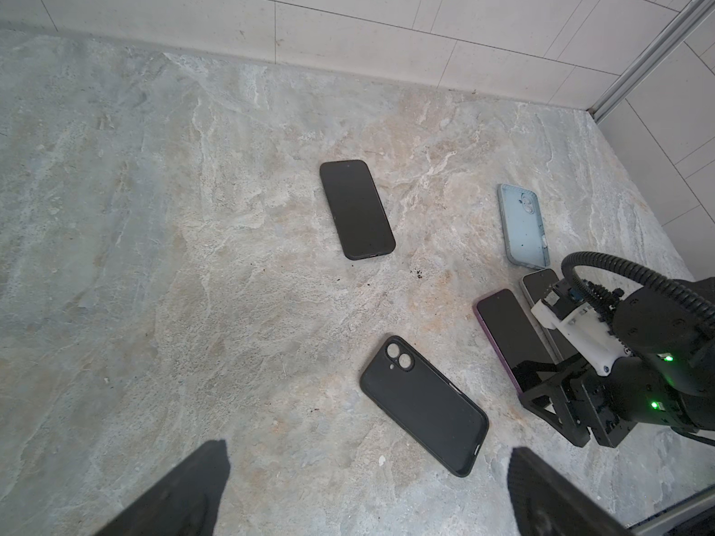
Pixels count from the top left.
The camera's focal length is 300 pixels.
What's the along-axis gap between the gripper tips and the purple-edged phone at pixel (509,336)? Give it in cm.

27 centimeters or so.

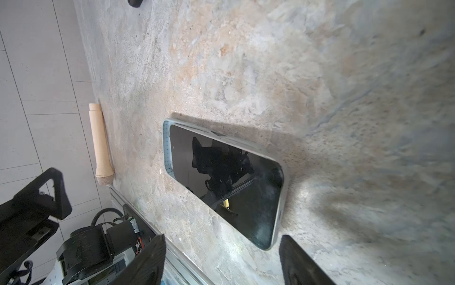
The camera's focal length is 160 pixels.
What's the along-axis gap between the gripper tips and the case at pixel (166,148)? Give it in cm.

14 centimeters or so.

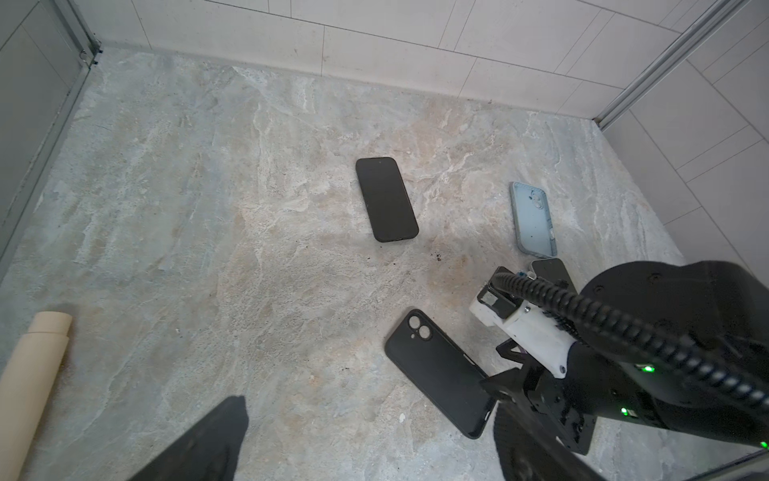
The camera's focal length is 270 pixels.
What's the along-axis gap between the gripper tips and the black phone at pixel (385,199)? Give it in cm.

37 centimeters or so.

